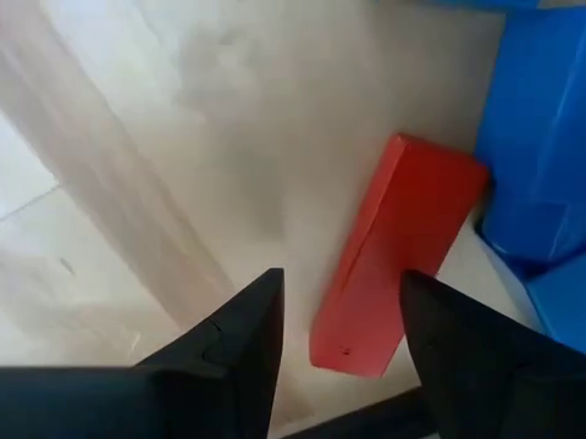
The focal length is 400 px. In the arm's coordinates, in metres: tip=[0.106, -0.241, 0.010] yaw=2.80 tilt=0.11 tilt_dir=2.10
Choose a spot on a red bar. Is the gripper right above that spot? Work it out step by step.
Red bar: pixel (396, 250)
Where the gripper would land: (334, 272)
Offset right in the image ≈ 0.017 m
Offset up in the image ≈ 0.010 m
Image right, in the arm's axes = (cos(yaw), sin(yaw)) = (cos(2.80), sin(2.80)) = (-0.942, 0.335)
Image up, in the arm's axes = (-sin(yaw), cos(yaw)) = (-0.335, -0.942)
Move = offset right × image right + offset up × image up = 0.017 × (-0.942, 0.335) + 0.010 × (-0.335, -0.942) = (-0.019, -0.004) m
Target = tip + move = (0.106, -0.241) + (-0.019, -0.004) = (0.087, -0.245) m
Distance to move = √((-0.019)² + (-0.004)²) = 0.019 m
Lined up (within 0.02 m)? 0.019 < 0.02, so yes
